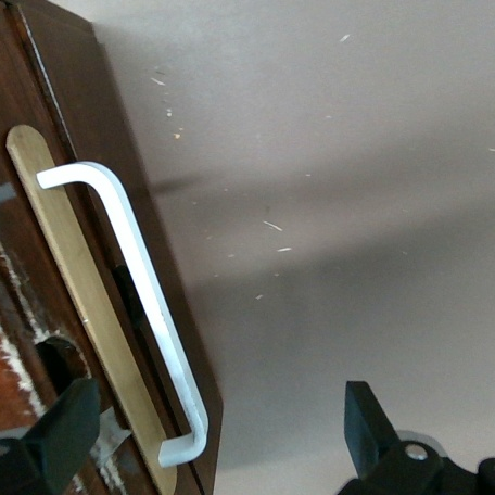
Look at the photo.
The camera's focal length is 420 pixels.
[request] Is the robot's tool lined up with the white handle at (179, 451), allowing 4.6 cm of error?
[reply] no
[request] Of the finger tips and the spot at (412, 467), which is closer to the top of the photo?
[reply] the finger tips
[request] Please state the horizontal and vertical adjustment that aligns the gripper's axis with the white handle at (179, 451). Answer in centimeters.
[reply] 2.6 cm to the left, 5.8 cm down
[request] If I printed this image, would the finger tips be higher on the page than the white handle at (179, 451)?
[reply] yes
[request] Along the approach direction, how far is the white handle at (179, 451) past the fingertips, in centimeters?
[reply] 5.8 cm
